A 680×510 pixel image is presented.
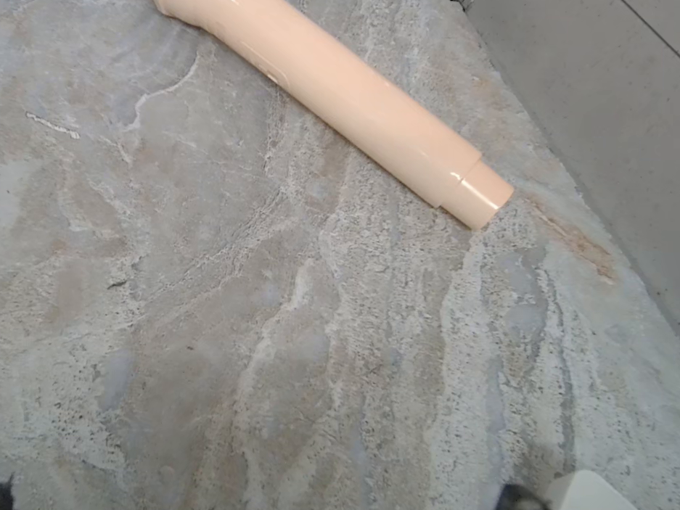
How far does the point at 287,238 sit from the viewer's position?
8.52 inches

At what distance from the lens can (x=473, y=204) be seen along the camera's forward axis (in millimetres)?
242

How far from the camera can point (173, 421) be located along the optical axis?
0.521 feet

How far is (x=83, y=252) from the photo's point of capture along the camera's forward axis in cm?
17.8

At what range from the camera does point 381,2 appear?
360 mm

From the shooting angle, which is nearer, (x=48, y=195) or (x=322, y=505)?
(x=322, y=505)

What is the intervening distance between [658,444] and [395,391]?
0.365 feet

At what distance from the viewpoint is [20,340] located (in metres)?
0.153

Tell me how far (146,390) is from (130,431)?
0.044 feet

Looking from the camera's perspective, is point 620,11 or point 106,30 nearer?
point 106,30

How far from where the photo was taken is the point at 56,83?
218mm

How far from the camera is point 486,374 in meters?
0.215

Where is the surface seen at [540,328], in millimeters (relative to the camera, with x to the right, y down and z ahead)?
(84, 30, 239)

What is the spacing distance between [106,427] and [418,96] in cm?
24.5

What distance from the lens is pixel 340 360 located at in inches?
7.63

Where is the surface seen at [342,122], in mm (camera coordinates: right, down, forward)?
(-1, -62, 249)

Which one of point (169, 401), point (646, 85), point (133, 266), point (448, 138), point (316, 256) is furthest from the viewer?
point (646, 85)

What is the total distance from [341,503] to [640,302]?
18.3cm

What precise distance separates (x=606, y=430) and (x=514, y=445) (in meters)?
0.045

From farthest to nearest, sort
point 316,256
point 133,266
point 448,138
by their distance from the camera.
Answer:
1. point 448,138
2. point 316,256
3. point 133,266

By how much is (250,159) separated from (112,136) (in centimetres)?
6.7

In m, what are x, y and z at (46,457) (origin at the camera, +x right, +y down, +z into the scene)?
(-0.091, 0.059, 0.139)

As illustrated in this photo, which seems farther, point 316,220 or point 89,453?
point 316,220
